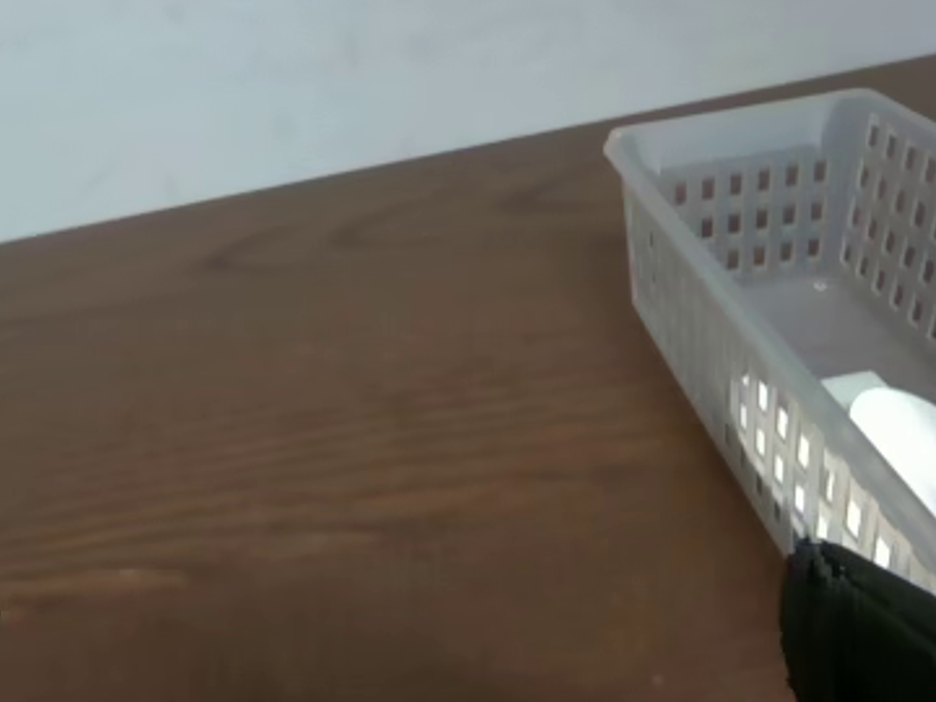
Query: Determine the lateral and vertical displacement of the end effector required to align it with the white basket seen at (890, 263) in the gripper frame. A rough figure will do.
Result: Right 9 in, down 3 in
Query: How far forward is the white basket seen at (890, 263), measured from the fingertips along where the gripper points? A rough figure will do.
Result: 11 in
